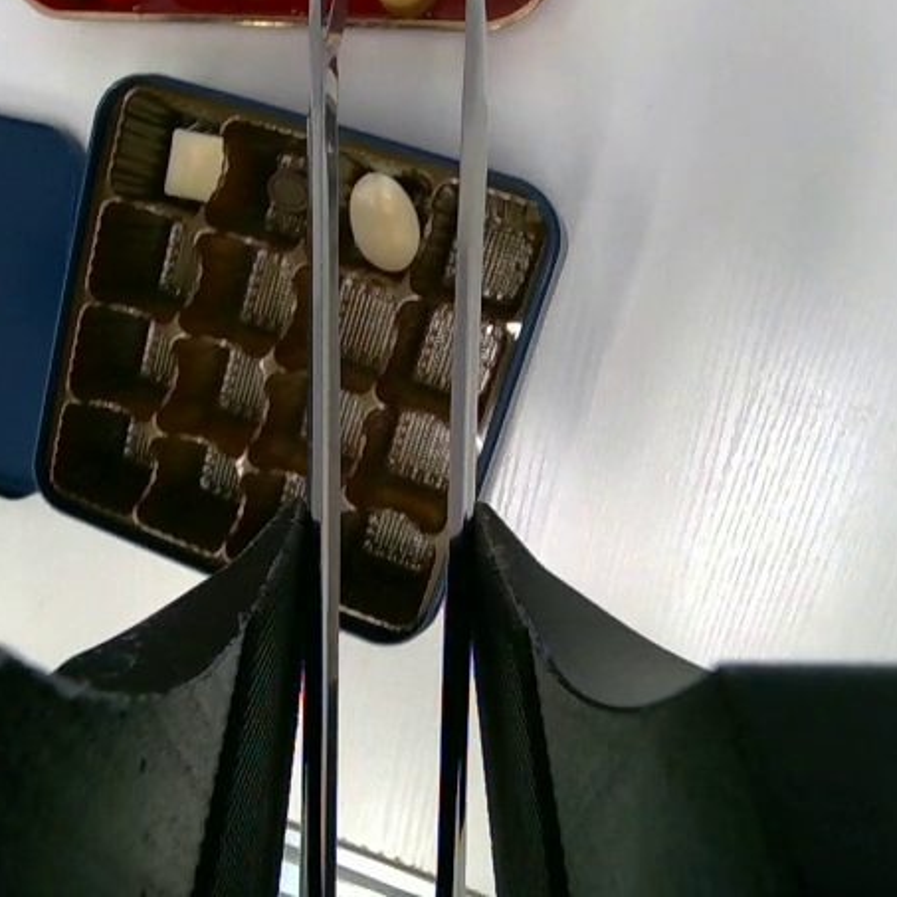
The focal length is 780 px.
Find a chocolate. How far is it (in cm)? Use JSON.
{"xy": [385, 220], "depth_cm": 30.4}
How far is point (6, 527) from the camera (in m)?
0.409
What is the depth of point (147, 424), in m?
0.316
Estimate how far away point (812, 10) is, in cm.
27.9
